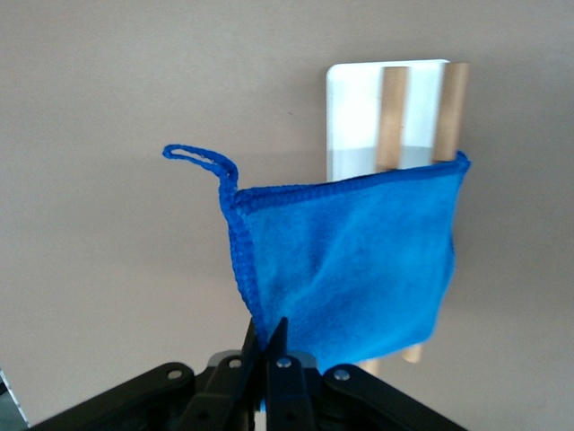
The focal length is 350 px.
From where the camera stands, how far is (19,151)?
1.237ft

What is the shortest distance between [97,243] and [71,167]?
9.3 centimetres

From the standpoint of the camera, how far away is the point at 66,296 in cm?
44.9

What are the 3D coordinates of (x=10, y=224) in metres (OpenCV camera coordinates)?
(-0.338, 0.007, 0.416)

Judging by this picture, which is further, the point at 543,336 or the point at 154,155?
the point at 543,336

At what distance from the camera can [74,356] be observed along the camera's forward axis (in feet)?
1.607

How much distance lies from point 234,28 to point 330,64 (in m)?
0.092

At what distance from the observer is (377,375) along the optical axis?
0.445m

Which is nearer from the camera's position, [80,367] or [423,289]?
[423,289]

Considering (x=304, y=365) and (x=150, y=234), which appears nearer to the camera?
(x=304, y=365)

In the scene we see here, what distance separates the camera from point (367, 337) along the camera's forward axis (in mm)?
220

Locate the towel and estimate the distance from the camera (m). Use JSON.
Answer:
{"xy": [349, 259], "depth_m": 0.200}

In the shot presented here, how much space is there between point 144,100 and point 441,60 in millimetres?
279

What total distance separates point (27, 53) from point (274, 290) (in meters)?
0.364

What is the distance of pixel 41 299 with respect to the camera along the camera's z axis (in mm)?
456

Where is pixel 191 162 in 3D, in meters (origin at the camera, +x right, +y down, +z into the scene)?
(-0.102, -0.059, 0.361)

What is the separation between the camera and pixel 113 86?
1.114ft

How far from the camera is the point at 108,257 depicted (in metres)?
0.418
